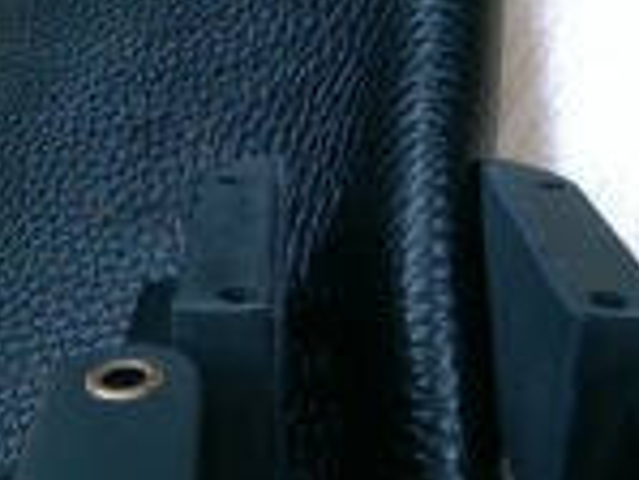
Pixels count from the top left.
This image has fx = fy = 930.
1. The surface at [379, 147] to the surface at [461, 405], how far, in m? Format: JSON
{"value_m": 0.030}
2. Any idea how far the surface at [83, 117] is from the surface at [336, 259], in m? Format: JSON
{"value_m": 0.053}
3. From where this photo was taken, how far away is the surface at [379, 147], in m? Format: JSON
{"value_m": 0.102}
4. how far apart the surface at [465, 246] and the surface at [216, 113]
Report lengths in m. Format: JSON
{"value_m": 0.041}
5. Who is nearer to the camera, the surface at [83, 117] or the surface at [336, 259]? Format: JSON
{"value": "surface at [336, 259]"}
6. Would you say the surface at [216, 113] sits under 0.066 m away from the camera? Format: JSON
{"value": false}
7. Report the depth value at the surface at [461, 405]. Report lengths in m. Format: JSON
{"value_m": 0.087}
